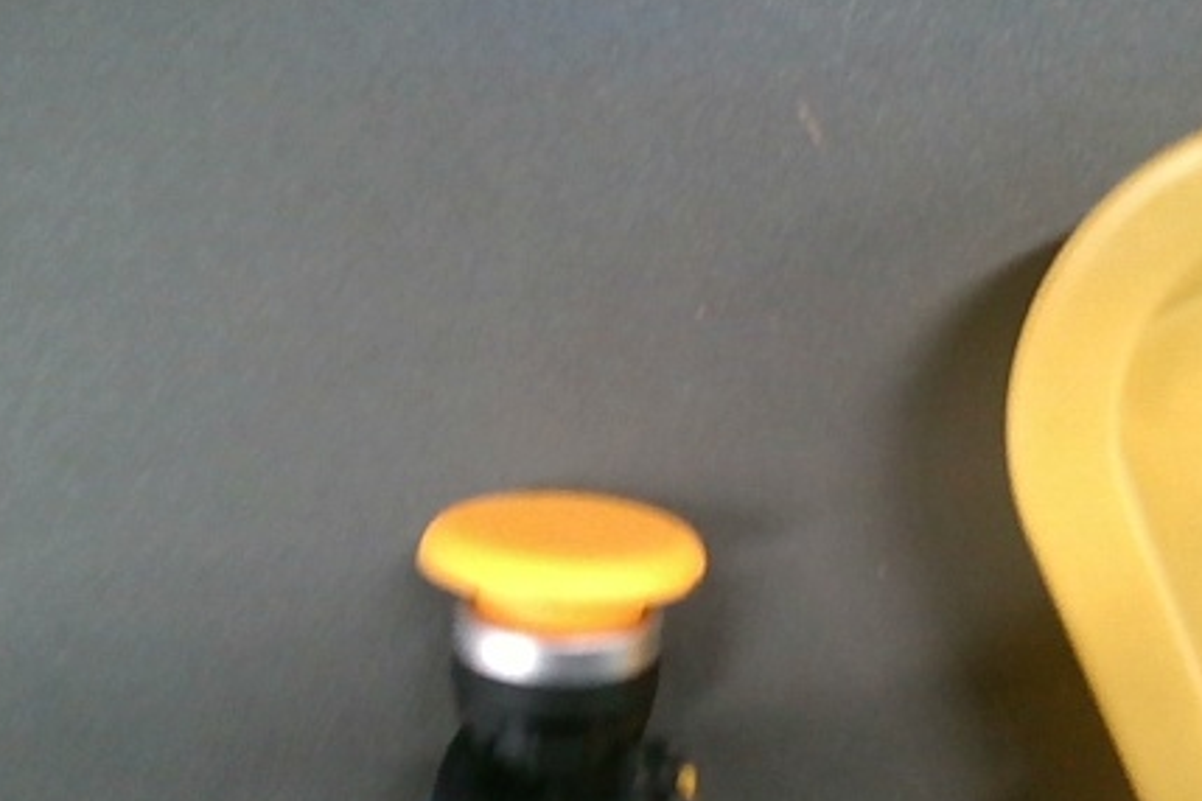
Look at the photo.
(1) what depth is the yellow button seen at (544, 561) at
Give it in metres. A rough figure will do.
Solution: 0.14 meters.
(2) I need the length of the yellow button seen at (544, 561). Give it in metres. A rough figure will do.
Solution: 0.04 meters.
